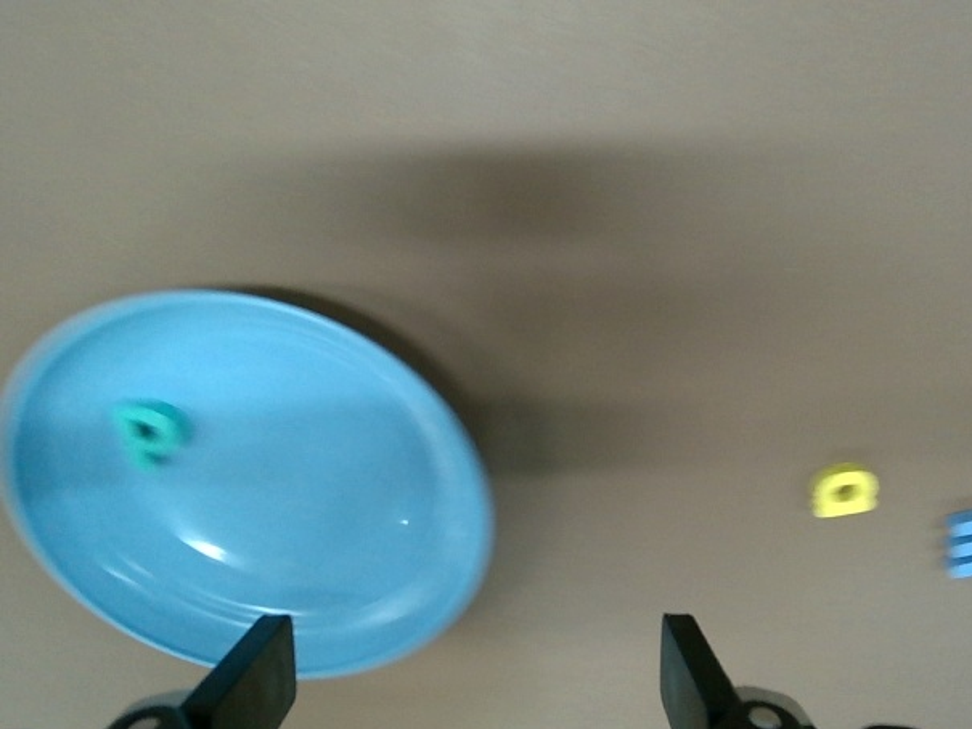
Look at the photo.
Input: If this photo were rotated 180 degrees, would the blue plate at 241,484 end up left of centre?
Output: no
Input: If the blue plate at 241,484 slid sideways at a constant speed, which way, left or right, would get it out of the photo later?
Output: right
